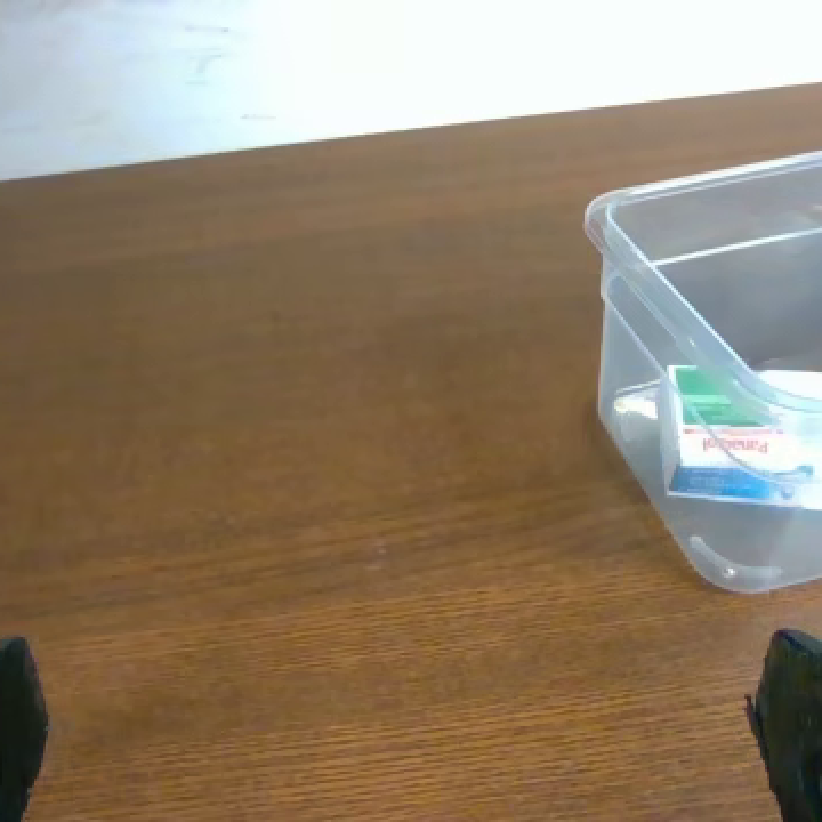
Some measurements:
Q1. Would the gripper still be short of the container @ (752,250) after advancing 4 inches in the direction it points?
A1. Yes

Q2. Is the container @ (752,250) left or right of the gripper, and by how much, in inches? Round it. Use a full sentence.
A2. With respect to the gripper tips, the lateral displacement of the container @ (752,250) is 6 inches right.

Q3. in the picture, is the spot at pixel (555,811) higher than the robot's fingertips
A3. No.

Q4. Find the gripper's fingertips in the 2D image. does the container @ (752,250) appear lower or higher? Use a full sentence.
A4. The container @ (752,250) is higher in the 2D image.

